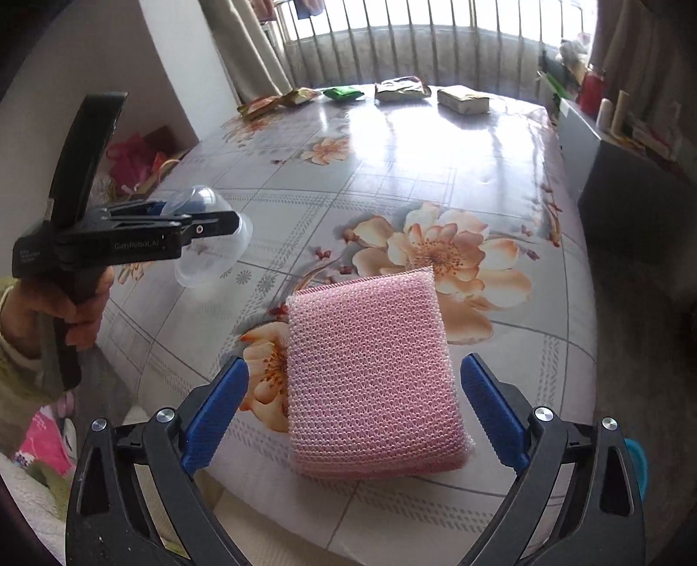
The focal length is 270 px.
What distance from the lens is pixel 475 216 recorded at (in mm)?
184

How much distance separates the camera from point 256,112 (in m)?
0.456

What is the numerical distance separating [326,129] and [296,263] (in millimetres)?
257

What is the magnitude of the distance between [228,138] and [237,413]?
0.509m

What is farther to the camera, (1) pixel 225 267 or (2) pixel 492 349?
(1) pixel 225 267

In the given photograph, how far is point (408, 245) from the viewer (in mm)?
180

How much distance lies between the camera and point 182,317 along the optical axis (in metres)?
0.183

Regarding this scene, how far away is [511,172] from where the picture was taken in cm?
20.8

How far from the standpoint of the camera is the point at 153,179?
2.550 feet

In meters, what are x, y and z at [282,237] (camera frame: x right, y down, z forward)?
(-0.060, -0.041, 0.211)

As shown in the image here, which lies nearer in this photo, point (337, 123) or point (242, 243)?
point (242, 243)

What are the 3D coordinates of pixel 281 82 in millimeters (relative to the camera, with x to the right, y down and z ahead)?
(-398, -1100, 1089)

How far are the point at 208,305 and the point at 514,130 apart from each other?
400 millimetres

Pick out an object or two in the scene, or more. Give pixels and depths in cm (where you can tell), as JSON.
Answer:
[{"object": "pink mesh sponge", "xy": [374, 374]}, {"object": "blue basket", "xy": [637, 462]}, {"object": "grey cabinet", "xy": [632, 182]}, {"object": "bowl", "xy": [210, 247], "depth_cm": 18.0}]

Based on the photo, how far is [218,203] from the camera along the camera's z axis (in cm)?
17.3

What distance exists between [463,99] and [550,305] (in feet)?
1.060

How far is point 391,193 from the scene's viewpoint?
21.7 centimetres

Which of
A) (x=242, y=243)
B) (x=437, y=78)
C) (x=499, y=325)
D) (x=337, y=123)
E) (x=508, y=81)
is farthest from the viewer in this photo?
(x=437, y=78)
